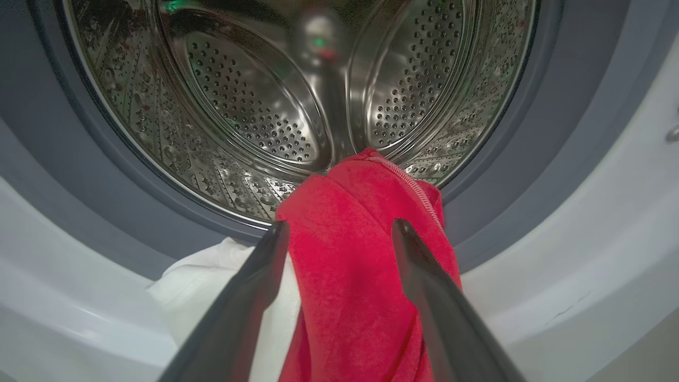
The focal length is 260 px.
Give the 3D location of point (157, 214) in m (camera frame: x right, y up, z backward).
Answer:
(-0.134, -0.022, -0.186)

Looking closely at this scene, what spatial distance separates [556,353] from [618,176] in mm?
147

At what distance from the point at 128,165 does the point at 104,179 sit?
0.026 m

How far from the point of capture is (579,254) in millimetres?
148

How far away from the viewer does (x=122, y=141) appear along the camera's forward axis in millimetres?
187

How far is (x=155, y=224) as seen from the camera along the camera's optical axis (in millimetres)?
180

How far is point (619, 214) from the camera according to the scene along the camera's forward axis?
13.2cm

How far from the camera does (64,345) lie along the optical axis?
172 mm

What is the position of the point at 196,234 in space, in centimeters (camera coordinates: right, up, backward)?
(-11.3, -3.9, -20.0)

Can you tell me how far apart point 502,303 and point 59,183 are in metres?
0.284

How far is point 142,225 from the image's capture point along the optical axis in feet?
0.565

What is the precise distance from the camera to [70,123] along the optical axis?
151mm

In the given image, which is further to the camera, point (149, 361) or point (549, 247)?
point (149, 361)

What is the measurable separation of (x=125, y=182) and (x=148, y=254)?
55mm

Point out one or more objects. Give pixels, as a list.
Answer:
- clothes [350, 265]
- steel drum [238, 106]

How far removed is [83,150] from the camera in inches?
6.17
